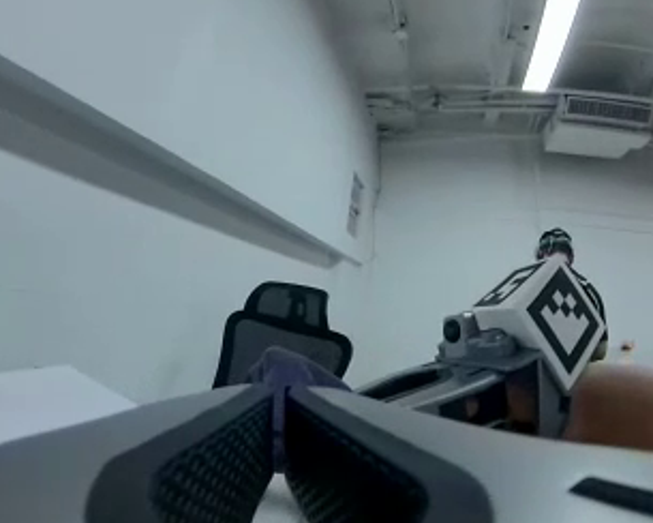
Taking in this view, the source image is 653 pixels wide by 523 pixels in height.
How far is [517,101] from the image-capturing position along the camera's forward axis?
2.614 meters

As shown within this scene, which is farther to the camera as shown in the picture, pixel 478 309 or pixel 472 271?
pixel 472 271

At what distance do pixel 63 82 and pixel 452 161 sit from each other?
135.91 inches

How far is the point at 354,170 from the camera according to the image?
268.9 centimetres

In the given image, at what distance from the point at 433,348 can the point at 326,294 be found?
2.360 meters

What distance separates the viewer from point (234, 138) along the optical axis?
117.0cm

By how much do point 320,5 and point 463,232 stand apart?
2.433 metres

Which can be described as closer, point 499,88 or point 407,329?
point 499,88

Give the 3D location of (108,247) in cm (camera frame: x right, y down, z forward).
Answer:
(-67.7, -3.6, 87.1)

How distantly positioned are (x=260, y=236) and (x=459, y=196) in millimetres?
2393

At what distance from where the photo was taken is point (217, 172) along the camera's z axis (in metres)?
1.110

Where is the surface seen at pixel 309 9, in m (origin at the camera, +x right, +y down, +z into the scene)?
(-0.061, -1.487, 1.604)

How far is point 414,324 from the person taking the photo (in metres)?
3.224

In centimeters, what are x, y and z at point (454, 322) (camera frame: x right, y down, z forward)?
(9.9, 4.7, 24.6)

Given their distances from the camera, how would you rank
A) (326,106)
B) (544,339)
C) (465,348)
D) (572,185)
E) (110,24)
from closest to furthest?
(544,339) → (465,348) → (110,24) → (326,106) → (572,185)

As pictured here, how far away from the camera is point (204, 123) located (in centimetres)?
100.4

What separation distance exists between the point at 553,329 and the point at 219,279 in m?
1.391

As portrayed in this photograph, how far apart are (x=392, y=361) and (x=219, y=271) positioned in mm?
2366

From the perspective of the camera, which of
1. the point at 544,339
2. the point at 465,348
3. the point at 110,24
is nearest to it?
the point at 544,339

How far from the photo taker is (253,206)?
4.800ft

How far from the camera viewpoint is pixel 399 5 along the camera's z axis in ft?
5.528

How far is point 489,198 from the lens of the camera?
124.54 inches

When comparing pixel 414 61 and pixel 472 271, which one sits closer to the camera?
pixel 414 61
